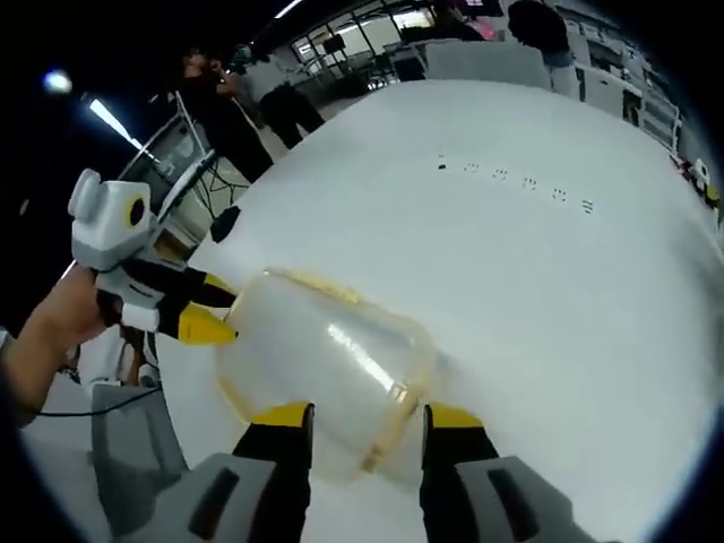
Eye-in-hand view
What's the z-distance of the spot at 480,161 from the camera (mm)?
Approx. 271 millimetres.
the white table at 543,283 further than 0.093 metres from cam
Yes.
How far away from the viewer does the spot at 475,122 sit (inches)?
Approx. 12.9 inches.
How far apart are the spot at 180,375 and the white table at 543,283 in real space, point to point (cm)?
Approx. 52.5 centimetres.
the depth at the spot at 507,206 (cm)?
Approx. 22.0 centimetres.
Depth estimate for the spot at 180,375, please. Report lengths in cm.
Approx. 30.5 centimetres.
